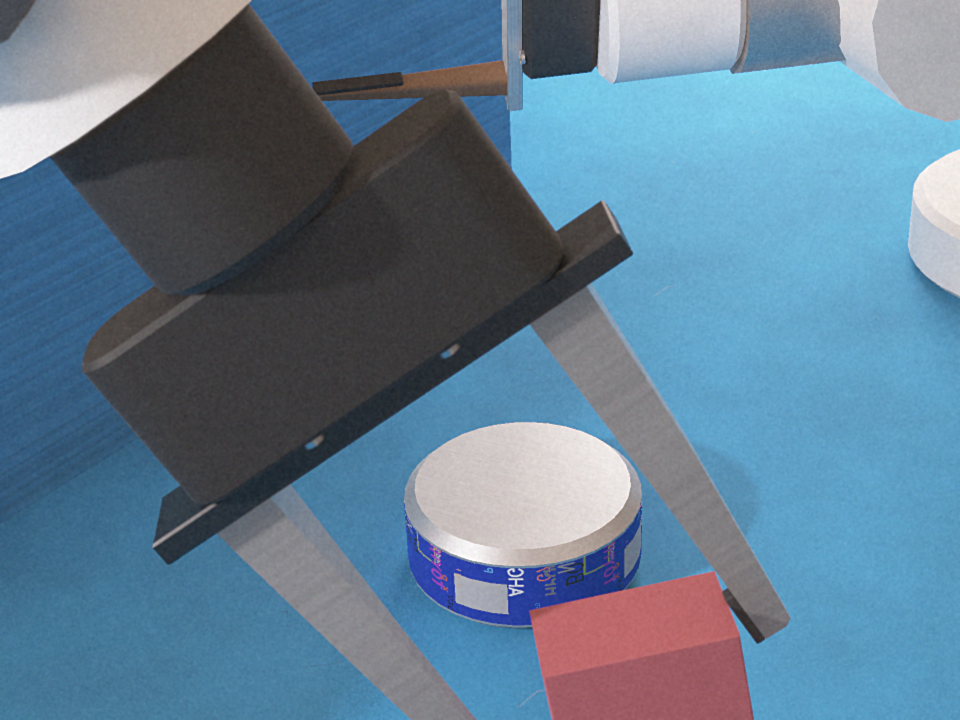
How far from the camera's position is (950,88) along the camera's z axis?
2.128ft

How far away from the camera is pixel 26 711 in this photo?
60.5 centimetres

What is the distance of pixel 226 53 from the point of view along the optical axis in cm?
33.6

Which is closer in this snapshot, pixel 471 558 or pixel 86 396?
pixel 471 558

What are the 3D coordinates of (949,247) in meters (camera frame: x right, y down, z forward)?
(0.208, -0.050, 0.800)

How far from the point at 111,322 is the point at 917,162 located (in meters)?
0.63

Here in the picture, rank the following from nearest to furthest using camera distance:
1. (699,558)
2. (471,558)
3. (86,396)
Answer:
1. (471,558)
2. (699,558)
3. (86,396)

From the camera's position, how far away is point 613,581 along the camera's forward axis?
0.63m

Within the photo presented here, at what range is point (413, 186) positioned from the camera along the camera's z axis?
35.0cm

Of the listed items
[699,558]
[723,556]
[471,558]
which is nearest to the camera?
[723,556]

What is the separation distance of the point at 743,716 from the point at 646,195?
1.751 ft

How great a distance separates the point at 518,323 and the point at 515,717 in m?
0.26

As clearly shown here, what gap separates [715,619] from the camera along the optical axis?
400 mm

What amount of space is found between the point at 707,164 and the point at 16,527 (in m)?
0.42

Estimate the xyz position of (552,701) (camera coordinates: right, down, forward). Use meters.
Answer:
(0.016, 0.075, 0.395)

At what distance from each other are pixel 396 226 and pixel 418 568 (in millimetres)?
305

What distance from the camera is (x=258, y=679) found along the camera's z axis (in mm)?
614

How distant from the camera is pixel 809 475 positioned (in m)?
0.70

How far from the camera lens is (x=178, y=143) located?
0.33m

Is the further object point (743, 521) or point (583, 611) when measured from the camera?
point (743, 521)

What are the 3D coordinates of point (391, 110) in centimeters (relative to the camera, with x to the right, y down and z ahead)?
(-3.9, -11.1, 80.6)

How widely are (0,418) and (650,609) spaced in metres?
0.35

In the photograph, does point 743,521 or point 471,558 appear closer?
point 471,558
